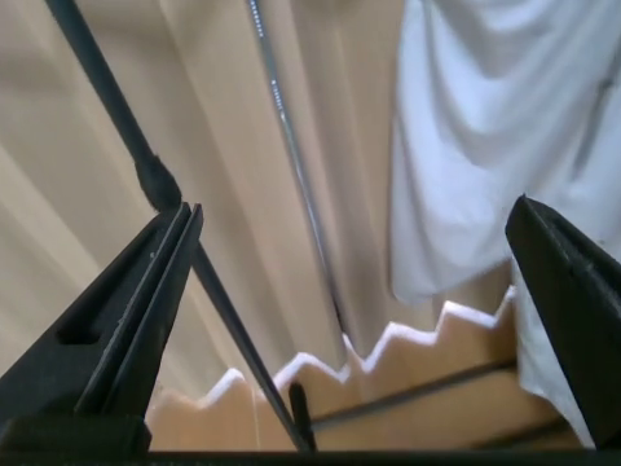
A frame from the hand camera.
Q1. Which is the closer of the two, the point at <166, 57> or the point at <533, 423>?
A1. The point at <166, 57>

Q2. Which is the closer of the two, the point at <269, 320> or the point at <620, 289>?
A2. The point at <620, 289>

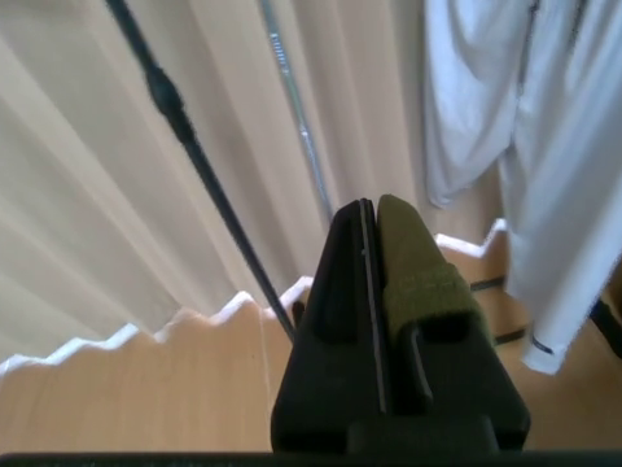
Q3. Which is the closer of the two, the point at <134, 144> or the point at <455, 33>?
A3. The point at <455, 33>

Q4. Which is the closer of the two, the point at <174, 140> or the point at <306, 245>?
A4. The point at <174, 140>

